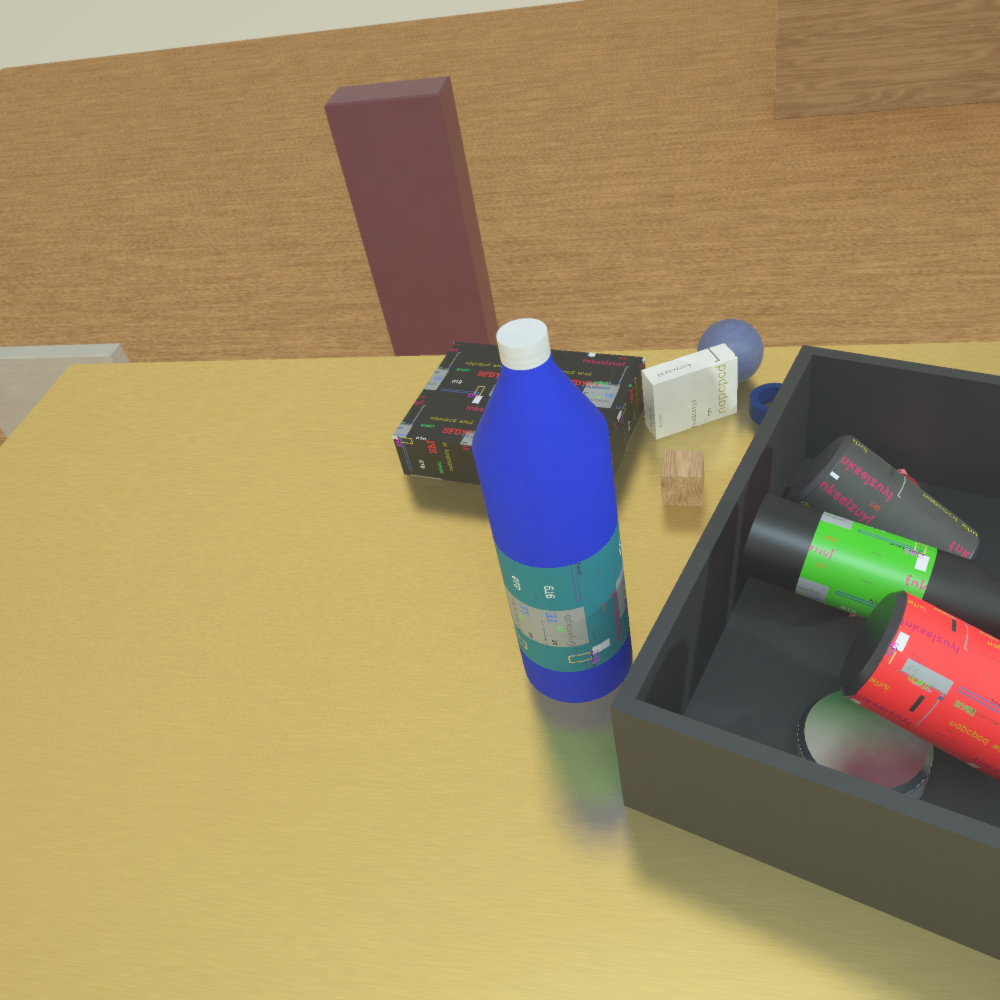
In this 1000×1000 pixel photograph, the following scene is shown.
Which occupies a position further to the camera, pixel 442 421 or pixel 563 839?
pixel 442 421

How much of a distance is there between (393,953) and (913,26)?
342.8 centimetres

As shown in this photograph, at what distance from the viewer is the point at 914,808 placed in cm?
50.5

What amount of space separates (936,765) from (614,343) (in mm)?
2009

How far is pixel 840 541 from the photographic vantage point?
2.058 feet

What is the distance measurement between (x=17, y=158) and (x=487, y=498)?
4.711 m

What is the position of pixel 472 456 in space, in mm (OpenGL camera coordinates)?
(-26, 42, -906)

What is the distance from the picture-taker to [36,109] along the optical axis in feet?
16.193

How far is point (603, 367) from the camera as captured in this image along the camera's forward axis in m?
0.951

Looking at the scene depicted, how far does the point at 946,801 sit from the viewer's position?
2.047ft

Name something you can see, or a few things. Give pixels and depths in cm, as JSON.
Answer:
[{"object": "bottle", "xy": [554, 520], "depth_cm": 59.5}]

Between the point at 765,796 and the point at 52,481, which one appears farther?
the point at 52,481

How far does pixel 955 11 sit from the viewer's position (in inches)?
120.55

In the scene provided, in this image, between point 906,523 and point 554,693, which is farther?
point 554,693

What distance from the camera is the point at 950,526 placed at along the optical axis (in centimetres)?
67.2

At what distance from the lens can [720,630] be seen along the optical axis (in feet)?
2.440

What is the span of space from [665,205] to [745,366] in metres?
2.307

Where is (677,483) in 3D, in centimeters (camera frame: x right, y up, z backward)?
(15.9, 1.5, -84.8)
